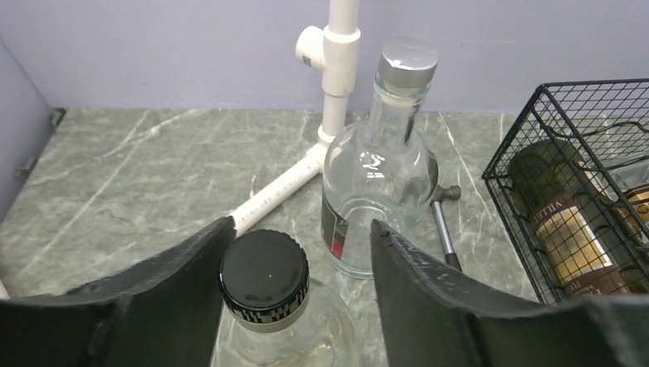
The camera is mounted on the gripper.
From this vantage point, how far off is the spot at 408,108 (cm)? 21.5 centimeters
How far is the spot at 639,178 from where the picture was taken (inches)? 14.7 inches
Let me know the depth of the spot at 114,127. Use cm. 48.1 centimeters
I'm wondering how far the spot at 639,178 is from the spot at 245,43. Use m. 0.457 meters
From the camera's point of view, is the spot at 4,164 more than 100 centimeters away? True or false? false
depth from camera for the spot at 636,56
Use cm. 45.0 centimeters
